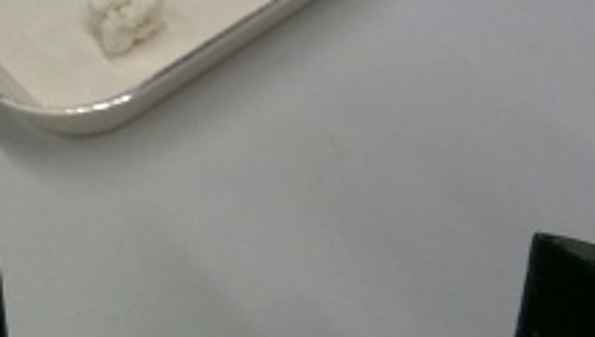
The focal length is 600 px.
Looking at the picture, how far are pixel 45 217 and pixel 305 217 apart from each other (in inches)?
2.76

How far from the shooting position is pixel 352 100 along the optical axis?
188 mm

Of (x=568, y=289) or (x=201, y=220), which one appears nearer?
(x=568, y=289)

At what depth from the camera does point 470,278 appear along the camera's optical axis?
0.518 ft

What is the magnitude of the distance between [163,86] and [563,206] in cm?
11.4

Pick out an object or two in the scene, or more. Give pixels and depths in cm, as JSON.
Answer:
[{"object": "dish", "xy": [78, 119], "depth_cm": 15.4}]

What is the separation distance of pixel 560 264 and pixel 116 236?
10.4cm

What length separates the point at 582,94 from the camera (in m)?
0.20

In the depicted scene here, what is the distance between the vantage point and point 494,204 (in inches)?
6.77

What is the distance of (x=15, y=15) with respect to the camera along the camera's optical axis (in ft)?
0.62

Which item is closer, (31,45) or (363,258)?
(363,258)

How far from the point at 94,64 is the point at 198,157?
0.156 ft

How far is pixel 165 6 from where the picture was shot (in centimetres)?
19.9

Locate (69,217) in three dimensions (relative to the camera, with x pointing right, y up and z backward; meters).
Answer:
(-0.061, -0.013, -0.153)

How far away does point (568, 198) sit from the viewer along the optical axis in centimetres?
17.6

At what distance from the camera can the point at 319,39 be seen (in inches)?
7.94

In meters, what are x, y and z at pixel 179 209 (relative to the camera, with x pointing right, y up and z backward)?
(-0.032, -0.011, -0.159)

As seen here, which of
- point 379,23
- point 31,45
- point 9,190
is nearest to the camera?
point 9,190
